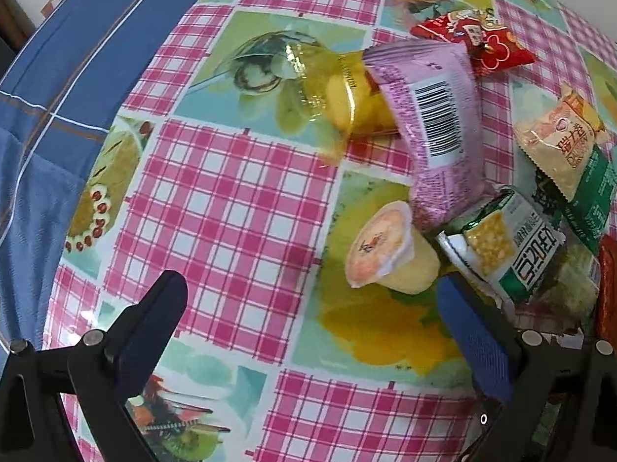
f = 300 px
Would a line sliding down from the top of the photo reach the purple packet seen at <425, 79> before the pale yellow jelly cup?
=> Yes
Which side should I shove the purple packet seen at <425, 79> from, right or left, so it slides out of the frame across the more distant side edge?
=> Right
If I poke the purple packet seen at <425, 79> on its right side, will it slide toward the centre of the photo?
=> Yes
